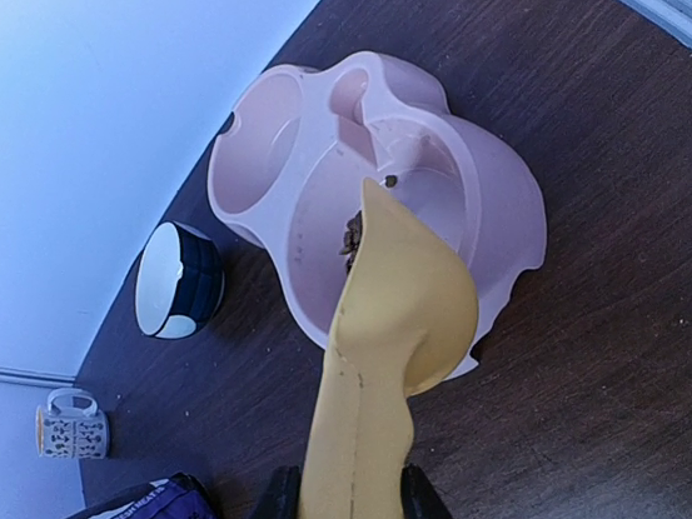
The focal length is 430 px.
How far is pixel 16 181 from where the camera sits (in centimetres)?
45.6

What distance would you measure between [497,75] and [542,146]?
0.061 meters

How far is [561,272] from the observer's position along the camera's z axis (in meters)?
0.192

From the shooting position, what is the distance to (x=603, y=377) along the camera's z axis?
0.546 feet

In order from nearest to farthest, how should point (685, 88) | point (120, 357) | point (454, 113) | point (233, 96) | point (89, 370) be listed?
point (685, 88)
point (454, 113)
point (233, 96)
point (120, 357)
point (89, 370)

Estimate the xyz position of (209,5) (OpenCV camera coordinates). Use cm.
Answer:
(-14.9, -27.8, 39.1)

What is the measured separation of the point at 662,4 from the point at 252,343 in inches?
15.44

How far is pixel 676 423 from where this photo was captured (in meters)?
0.137

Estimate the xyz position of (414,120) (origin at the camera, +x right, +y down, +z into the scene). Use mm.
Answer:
(36, -72, 210)

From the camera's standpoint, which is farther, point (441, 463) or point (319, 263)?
point (319, 263)

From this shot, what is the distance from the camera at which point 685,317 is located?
145 mm

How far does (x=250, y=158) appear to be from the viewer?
377 mm

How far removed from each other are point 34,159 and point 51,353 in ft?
1.729

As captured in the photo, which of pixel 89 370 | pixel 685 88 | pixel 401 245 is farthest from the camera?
pixel 89 370

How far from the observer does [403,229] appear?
0.438 feet

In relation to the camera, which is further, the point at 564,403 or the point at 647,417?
the point at 564,403

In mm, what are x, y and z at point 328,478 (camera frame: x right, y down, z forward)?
(-3, 44, 77)

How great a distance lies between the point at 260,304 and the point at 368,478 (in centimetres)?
28.9

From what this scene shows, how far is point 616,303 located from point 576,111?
10.4 cm

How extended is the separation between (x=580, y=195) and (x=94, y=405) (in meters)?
0.717

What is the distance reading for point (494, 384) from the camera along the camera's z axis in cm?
20.4

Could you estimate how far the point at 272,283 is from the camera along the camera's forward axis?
35.0 cm
